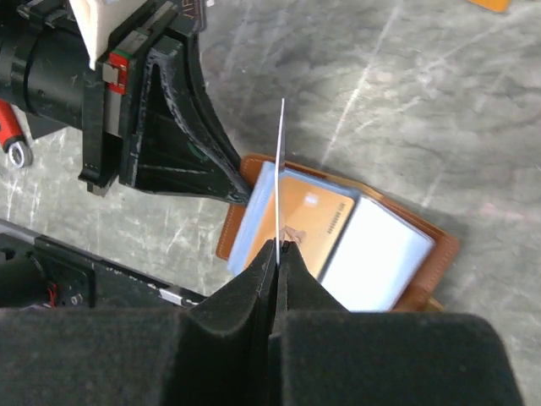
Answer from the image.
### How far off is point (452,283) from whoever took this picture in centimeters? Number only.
23.6

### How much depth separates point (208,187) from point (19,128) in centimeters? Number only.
19.8

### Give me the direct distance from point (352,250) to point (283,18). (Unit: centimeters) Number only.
17.1

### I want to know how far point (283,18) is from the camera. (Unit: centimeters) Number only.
26.0

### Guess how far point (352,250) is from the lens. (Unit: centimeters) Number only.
24.3

